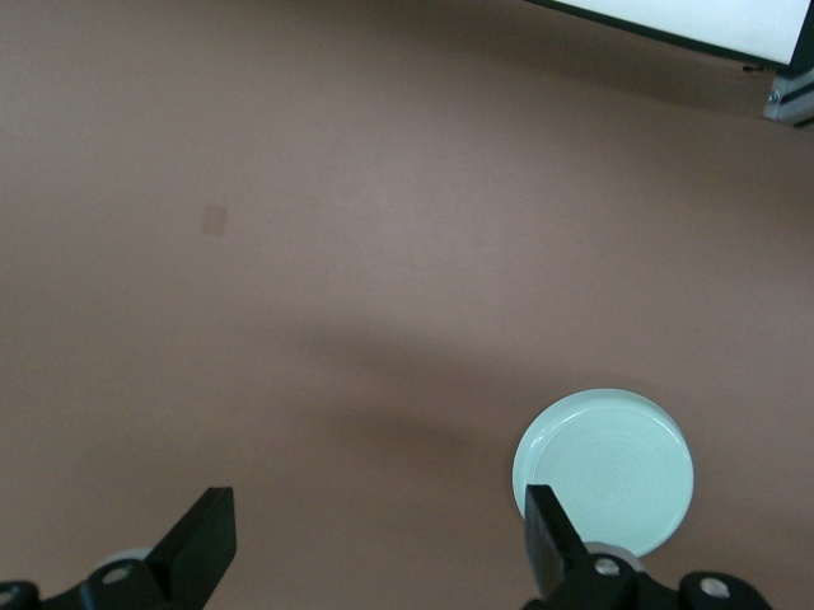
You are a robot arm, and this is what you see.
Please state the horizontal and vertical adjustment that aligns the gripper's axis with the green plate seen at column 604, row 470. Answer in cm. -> 19.6 centimetres to the right; 11.9 centimetres down
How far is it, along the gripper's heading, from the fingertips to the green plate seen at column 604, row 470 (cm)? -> roughly 29.8 centimetres
